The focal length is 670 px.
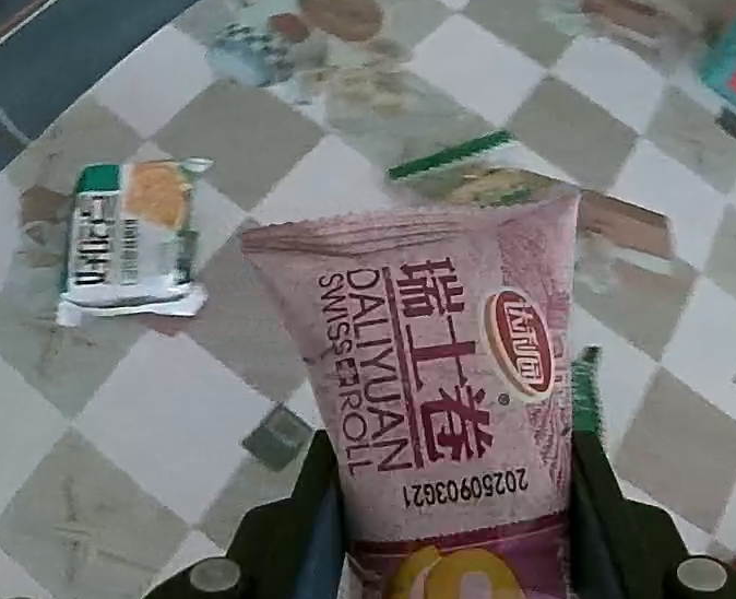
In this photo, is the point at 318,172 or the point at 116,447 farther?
the point at 318,172

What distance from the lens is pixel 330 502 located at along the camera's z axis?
0.323ft

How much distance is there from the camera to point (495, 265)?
10.9 centimetres

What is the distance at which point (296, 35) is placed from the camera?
13.54 inches

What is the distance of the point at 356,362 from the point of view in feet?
0.346

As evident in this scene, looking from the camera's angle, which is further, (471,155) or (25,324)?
(471,155)

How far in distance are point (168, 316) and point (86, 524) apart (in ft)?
0.306

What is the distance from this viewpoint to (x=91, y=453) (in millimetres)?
251

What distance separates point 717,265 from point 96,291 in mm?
307

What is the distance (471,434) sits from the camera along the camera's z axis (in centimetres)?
9.9

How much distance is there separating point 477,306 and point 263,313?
7.42 inches

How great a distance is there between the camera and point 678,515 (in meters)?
0.274

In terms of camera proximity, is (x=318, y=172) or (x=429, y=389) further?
(x=318, y=172)

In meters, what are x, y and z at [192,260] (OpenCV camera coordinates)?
(-0.077, -0.016, 0.287)

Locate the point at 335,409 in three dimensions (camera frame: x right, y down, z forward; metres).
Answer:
(-0.005, 0.017, 0.105)

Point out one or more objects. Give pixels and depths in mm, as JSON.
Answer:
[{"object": "pink swiss roll pack", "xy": [441, 402], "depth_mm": 101}, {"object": "white-green biscuit pack", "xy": [130, 238], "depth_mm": 261}]

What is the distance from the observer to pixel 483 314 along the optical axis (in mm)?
106

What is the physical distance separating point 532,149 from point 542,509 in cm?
27.2
